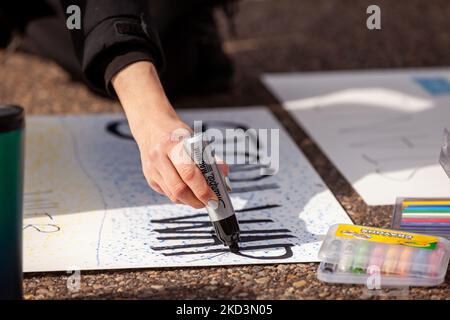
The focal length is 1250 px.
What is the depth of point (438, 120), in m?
1.744
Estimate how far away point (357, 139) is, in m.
1.673
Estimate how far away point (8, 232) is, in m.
1.105
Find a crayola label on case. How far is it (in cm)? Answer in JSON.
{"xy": [387, 236], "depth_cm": 128.0}
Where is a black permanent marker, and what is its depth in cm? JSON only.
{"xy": [217, 187], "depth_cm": 125.4}
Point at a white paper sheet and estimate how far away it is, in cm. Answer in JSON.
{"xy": [144, 222], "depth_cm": 139.5}
